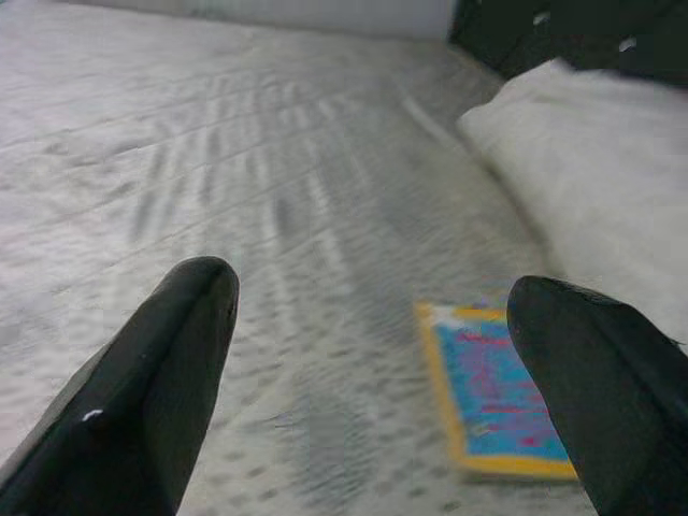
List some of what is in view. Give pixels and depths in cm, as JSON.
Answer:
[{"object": "yellow-bordered blue book", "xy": [489, 402], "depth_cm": 34.0}]

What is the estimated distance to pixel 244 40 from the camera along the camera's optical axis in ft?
3.603

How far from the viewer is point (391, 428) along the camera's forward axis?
1.041ft

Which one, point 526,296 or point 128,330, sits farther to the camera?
point 526,296

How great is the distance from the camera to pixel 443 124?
843 mm

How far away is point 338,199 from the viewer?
0.560m

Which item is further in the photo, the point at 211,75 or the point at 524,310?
the point at 211,75

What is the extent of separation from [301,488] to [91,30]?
1098 mm

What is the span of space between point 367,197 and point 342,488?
37.3cm

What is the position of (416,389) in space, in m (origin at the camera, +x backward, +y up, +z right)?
(-0.348, -0.106, 0.054)

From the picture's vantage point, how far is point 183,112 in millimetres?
699

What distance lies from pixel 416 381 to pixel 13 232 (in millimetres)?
407

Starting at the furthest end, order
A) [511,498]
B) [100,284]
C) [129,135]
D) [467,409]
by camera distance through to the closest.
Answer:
[129,135], [100,284], [467,409], [511,498]

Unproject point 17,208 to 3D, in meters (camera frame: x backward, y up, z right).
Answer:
(-0.454, 0.051, -0.345)

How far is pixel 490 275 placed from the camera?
486 millimetres

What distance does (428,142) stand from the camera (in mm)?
765

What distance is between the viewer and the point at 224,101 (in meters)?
0.761

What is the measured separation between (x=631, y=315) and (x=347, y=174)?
0.560 metres
